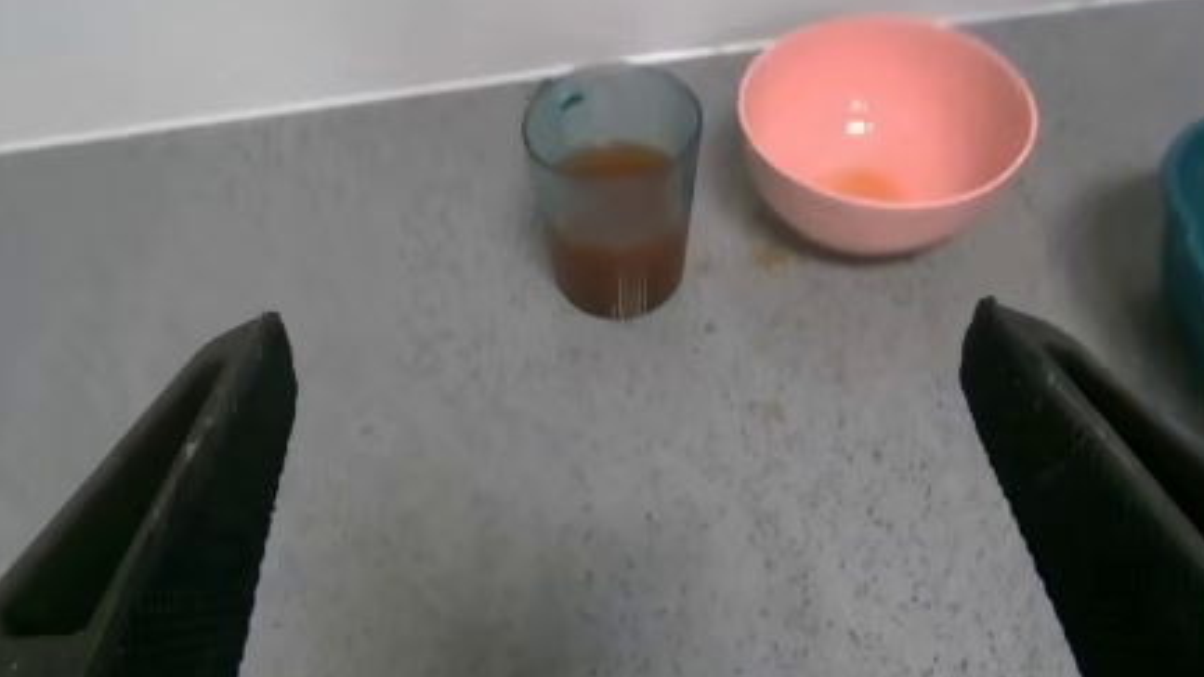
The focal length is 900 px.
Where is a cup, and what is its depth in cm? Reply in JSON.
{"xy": [617, 185], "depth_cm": 39.4}
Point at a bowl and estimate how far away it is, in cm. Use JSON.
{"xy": [884, 135], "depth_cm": 52.2}
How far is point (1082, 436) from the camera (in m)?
0.095
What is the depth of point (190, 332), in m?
0.513
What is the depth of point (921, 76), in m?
0.504
